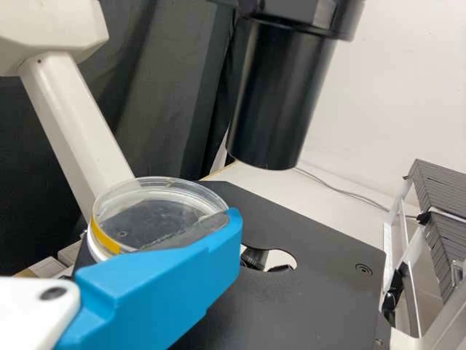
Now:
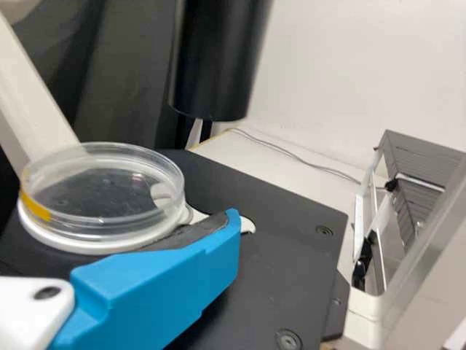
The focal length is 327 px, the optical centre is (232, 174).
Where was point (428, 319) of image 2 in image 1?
out of view
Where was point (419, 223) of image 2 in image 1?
[454, 261]
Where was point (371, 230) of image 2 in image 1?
[402, 262]
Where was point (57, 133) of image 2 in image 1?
[116, 168]
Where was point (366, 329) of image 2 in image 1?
out of view
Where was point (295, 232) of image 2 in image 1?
[335, 269]
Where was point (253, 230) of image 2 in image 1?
[294, 266]
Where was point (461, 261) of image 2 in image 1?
out of view
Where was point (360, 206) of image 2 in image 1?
[388, 235]
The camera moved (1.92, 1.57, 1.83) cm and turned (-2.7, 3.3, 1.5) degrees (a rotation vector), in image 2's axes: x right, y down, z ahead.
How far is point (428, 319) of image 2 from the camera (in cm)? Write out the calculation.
In image 1: out of view, so can't triangulate
Depth by eye: about 15.1 cm
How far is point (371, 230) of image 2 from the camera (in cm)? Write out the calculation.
In image 1: (402, 262)
Lens distortion: small
Corrected for the turn = (402, 262) rotated by (2.7, -3.3, -1.5) degrees = (379, 239)
Disparity in y = 239 - 230 = 9 px, too small to triangulate
Depth by eye: about 42.7 cm
